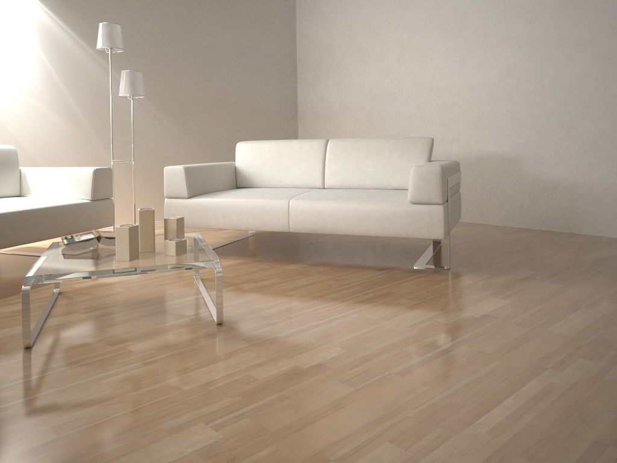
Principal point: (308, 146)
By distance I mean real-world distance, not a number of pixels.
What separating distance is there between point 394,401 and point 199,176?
2.31 m

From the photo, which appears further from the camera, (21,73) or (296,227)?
(21,73)

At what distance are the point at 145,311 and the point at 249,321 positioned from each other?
0.49 meters

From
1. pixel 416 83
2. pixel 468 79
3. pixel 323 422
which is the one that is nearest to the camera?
pixel 323 422

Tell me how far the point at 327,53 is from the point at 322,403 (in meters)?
4.72

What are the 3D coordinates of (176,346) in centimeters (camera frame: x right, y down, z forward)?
(-46, 70, 184)

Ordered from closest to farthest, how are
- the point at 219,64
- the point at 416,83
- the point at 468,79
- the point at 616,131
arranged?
the point at 616,131, the point at 468,79, the point at 416,83, the point at 219,64

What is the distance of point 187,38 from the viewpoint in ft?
17.0

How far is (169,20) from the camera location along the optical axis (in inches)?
199

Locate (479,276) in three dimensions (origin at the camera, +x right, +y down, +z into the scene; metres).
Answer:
(0.89, 0.67, 2.74)

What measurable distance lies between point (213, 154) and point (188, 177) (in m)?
2.03

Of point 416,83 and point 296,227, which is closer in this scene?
point 296,227

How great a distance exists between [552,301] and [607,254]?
1.19m

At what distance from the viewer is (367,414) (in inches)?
53.5

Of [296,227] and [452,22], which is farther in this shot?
[452,22]

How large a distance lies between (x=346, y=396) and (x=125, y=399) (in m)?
0.61

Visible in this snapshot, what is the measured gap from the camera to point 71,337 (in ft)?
6.42

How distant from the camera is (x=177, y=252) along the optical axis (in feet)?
7.13

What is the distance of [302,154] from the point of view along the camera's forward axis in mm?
3739

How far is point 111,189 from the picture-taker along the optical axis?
11.3 feet

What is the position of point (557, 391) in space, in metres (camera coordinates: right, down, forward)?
(0.69, 0.68, 1.47)

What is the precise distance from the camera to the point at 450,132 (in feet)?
15.5

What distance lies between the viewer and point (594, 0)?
3841mm
